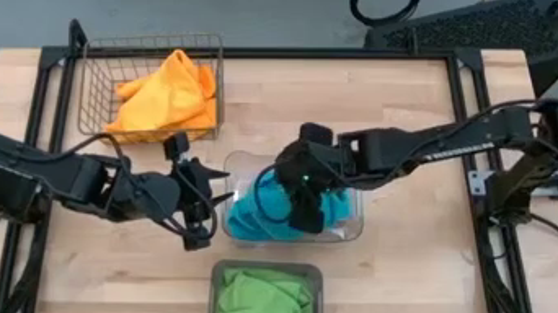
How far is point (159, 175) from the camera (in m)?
0.689
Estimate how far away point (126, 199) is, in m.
0.690
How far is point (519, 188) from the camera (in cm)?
83.8
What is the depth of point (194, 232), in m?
0.784
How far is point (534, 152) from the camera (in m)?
0.674
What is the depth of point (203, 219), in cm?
80.2
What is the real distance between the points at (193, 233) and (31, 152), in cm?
25.8
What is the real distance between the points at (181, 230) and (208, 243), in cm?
5.1
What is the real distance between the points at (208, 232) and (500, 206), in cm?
50.3
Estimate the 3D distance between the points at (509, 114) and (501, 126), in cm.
1.8
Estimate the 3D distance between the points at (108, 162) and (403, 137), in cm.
41.5
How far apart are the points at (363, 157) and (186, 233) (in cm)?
29.0
